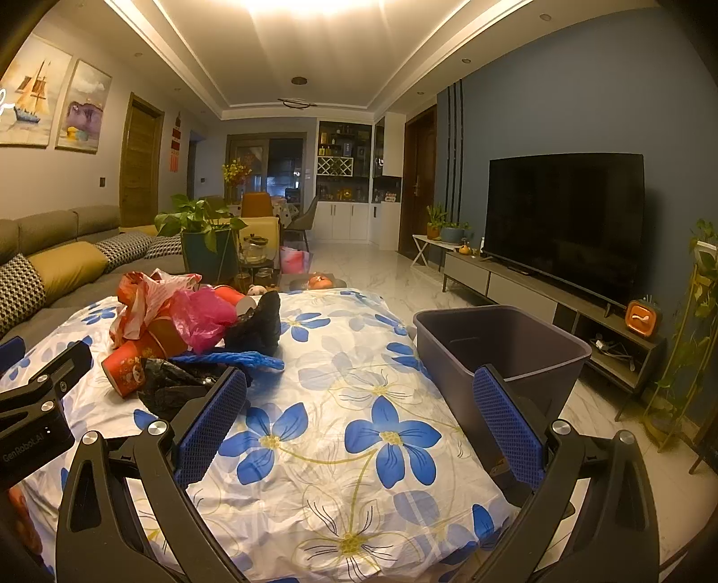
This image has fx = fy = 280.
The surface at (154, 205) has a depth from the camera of 278.4 cm.
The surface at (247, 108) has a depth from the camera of 393.8 cm.
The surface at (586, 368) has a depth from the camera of 119.9 cm.
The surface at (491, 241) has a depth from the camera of 214.7 cm.
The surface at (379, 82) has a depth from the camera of 315.4 cm.
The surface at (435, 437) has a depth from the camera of 25.5 cm.
